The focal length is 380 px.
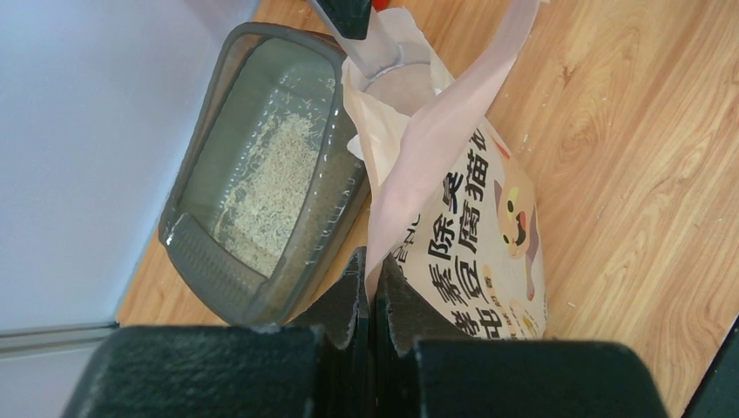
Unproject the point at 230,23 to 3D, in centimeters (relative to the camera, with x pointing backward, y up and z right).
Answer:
(-63.1, 32.1, -24.6)

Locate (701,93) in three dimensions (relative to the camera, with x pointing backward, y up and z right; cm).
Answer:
(-32.7, 10.5, 28.5)

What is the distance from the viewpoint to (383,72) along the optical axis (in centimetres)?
20.8

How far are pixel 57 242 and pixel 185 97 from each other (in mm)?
296

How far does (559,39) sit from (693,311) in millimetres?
284

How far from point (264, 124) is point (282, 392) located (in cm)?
56.8

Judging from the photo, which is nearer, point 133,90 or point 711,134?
point 711,134

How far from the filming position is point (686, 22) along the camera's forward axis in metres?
0.341

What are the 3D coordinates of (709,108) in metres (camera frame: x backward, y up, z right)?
(-0.322, 0.090, 0.289)

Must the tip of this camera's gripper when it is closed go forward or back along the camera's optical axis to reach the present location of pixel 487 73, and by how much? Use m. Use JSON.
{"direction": "back", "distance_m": 0.029}

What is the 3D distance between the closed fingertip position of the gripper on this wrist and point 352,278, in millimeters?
36

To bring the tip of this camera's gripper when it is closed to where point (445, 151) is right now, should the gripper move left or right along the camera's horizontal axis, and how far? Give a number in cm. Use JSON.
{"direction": "right", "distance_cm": 2.5}

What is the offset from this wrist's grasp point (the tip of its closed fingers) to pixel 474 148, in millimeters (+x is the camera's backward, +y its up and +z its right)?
(-76, 56, 60)

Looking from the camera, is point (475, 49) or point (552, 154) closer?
point (552, 154)

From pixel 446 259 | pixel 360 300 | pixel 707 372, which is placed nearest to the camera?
pixel 360 300

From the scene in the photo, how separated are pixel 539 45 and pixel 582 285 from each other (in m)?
0.251

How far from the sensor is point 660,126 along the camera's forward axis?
337mm

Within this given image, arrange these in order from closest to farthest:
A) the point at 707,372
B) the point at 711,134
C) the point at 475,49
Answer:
the point at 707,372, the point at 711,134, the point at 475,49

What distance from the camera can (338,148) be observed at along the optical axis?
37.3 cm

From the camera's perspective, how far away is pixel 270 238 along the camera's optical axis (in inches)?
20.35

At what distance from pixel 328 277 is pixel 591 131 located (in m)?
0.330

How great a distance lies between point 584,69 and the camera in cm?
37.4

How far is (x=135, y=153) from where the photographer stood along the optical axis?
60.3 centimetres

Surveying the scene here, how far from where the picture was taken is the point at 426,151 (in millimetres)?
125

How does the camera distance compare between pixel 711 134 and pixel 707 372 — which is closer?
pixel 707 372

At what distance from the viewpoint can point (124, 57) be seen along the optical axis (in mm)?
535

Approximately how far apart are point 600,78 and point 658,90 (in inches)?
1.94
